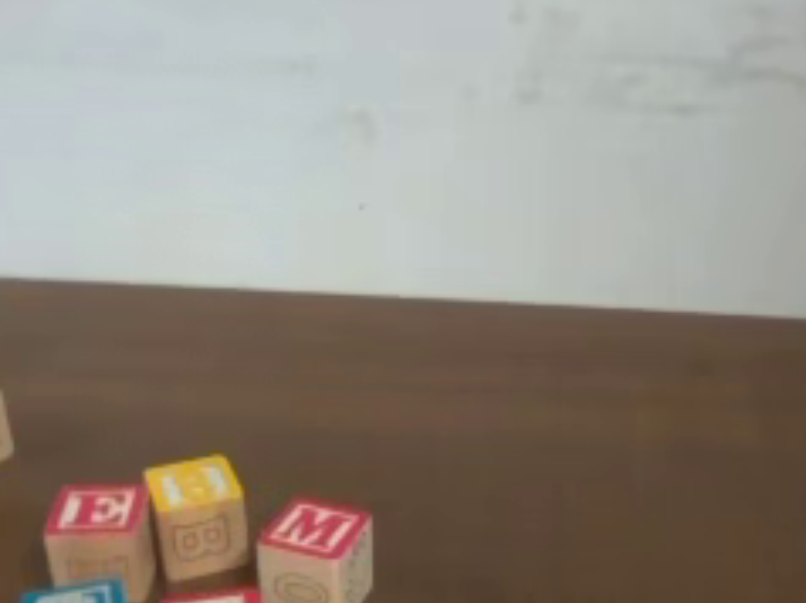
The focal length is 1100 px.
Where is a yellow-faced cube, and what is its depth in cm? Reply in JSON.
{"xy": [194, 492], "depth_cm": 39.0}
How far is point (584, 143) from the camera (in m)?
0.580
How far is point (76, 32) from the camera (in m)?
0.559
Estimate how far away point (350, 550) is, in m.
0.365
